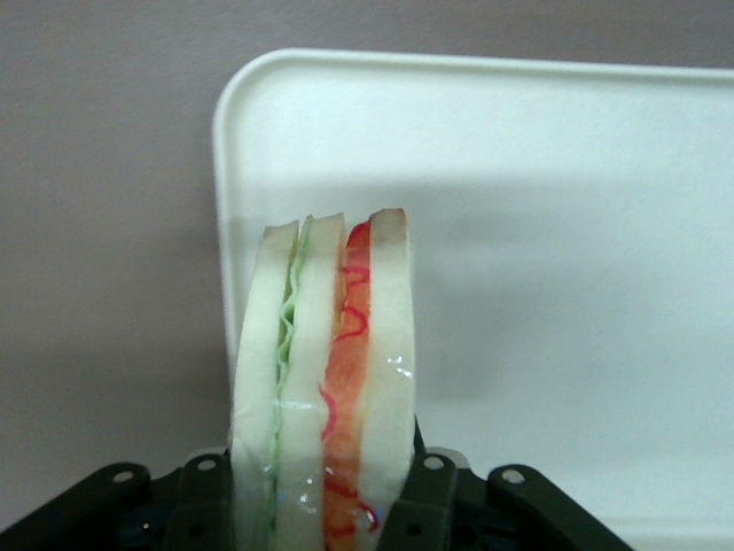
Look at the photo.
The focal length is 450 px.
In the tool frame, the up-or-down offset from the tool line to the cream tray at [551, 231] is 6.7 cm up.
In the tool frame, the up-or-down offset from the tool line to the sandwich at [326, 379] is 3.6 cm up.
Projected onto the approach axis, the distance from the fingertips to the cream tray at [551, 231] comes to 6.0 cm.
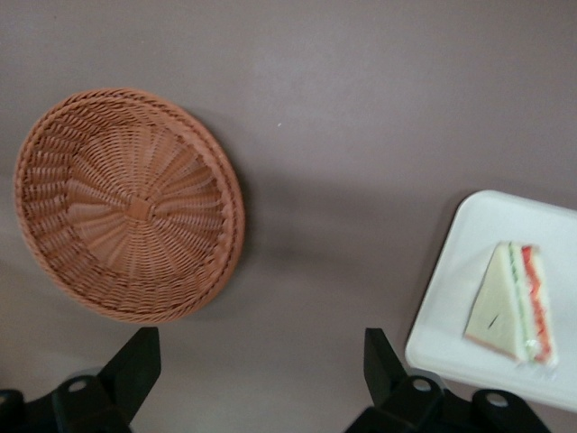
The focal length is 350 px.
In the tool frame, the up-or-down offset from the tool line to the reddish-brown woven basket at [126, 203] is 2.6 cm up.
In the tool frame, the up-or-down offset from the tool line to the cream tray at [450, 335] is 15.7 cm down.
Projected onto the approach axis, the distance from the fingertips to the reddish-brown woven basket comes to 30.8 cm.
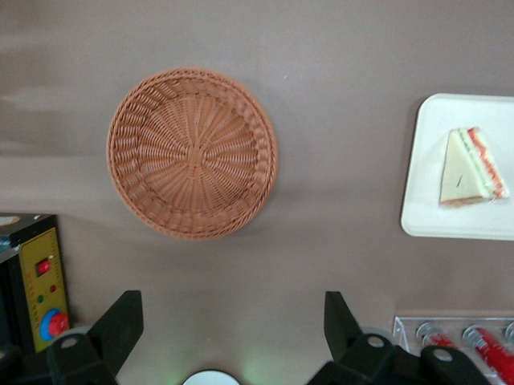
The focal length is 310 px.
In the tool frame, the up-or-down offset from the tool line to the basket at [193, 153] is 6.2 cm up.
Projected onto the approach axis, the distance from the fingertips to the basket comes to 41.8 cm.
